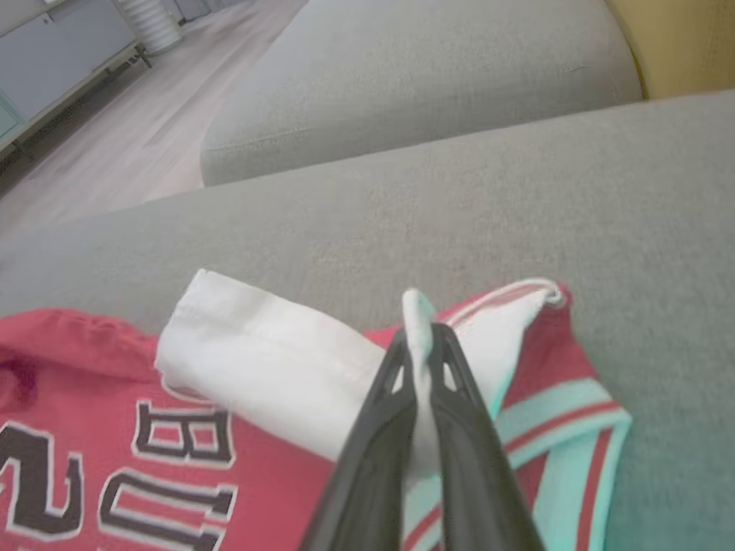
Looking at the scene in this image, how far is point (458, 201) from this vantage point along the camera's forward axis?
247mm

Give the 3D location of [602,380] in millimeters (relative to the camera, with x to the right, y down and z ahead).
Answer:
(85, 38, 142)

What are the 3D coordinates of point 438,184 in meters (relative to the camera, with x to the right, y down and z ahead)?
(0.046, -0.058, 0.271)

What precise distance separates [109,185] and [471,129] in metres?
1.59

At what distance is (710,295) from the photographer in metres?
0.15

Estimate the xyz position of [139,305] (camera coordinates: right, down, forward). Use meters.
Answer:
(-0.146, 0.020, 0.287)

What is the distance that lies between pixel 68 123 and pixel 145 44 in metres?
0.81

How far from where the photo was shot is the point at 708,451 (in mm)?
115

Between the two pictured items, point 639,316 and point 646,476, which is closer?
point 646,476

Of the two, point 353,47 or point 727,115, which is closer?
point 727,115

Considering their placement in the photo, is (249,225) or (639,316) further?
(249,225)

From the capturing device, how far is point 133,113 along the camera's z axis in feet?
7.43

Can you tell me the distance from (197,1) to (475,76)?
4.02 meters

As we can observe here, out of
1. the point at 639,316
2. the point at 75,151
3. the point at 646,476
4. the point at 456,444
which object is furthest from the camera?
the point at 75,151

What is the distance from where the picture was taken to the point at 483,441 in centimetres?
6.7

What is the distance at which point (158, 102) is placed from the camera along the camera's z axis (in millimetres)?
2252

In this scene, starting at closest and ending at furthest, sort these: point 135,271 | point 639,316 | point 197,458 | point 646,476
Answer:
1. point 646,476
2. point 639,316
3. point 197,458
4. point 135,271

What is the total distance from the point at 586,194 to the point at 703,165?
6.2cm

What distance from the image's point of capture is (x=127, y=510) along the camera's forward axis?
175 millimetres

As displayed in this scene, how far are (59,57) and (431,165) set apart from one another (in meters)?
2.82

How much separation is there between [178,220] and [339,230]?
17.4cm

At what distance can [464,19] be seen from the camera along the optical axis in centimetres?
52.3

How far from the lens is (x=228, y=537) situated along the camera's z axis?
0.15m
